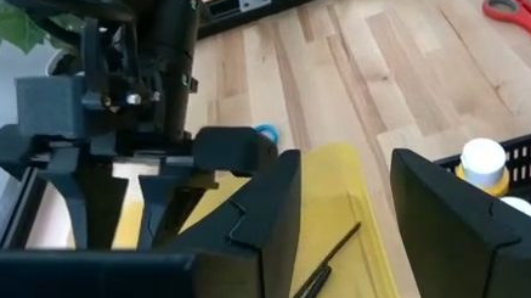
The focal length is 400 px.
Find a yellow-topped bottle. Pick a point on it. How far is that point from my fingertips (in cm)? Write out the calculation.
Where the fingertips would meet: pixel (348, 164), depth ≈ 11.0 cm
Yellow-topped bottle: pixel (483, 170), depth ≈ 24.8 cm
Ahead = object depth − fingertip depth = 24.8 − 11.0 = 13.8 cm
Right of the fingertips ≈ 9.8 cm
Down from the fingertips ≈ 2.9 cm
Distance = √(ahead² + right² + down²) = √(13.8² + 9.8² + 2.9²) = 17.2 cm
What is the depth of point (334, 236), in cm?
34.8
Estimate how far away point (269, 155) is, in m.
0.253
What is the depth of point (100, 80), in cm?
19.9
